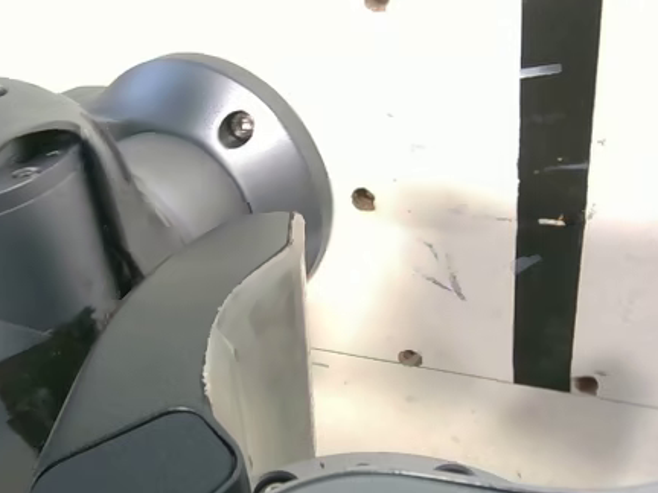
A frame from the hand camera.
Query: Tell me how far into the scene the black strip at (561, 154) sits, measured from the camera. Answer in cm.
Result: Maybe 18.3 centimetres.
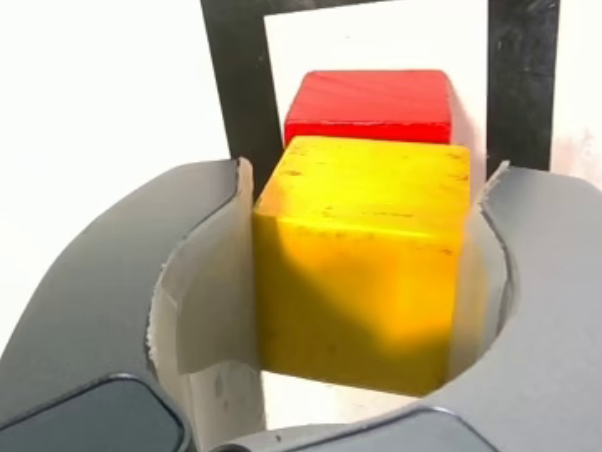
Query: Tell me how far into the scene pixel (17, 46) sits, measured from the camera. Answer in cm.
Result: Maybe 20.3 centimetres.
